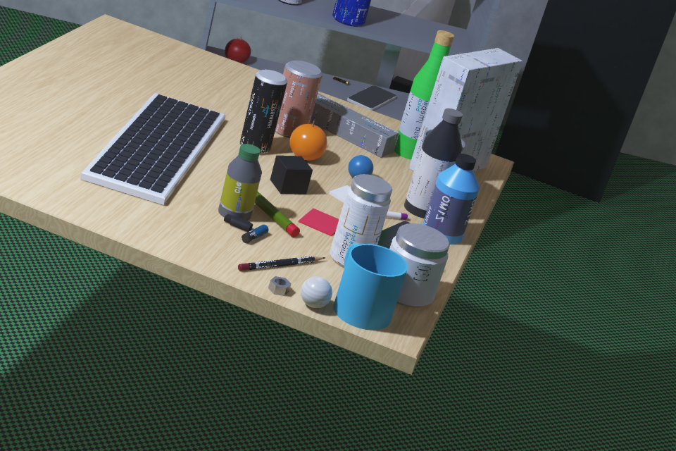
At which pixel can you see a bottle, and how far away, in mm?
[421, 96], 2129 mm

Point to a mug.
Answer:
(367,289)

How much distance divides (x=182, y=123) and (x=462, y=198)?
48.9 centimetres

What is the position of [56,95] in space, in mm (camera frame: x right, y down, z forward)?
(-470, -217, 2044)

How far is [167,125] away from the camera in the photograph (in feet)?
6.600

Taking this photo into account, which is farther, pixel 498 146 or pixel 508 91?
pixel 498 146

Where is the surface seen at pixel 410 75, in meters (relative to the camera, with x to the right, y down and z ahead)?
(0.225, -0.463, 3.783)

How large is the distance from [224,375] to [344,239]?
966mm

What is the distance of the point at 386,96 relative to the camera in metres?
3.121

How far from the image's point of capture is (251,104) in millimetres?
2009

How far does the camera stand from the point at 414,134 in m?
2.160

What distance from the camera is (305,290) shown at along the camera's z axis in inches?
64.67

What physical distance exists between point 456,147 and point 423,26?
117.8cm

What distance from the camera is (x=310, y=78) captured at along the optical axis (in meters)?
2.078

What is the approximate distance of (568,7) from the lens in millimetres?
3764

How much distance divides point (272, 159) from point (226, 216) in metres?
0.259

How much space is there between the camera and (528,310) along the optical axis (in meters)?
3.234

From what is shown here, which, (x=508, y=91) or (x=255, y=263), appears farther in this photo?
(x=508, y=91)
